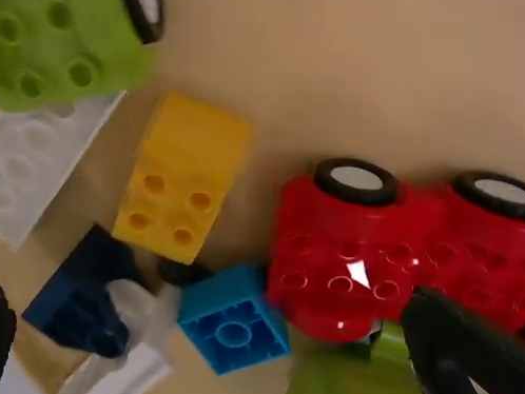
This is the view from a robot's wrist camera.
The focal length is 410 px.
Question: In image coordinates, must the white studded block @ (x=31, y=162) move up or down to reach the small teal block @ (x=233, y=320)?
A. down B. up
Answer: A

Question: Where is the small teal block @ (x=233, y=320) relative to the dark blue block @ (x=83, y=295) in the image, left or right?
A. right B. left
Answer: A

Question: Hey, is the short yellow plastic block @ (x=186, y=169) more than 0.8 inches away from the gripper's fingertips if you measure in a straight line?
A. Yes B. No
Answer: A

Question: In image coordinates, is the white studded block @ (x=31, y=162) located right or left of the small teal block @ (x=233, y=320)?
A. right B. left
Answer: B

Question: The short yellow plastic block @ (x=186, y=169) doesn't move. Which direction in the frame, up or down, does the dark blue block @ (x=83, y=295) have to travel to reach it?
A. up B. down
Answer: A

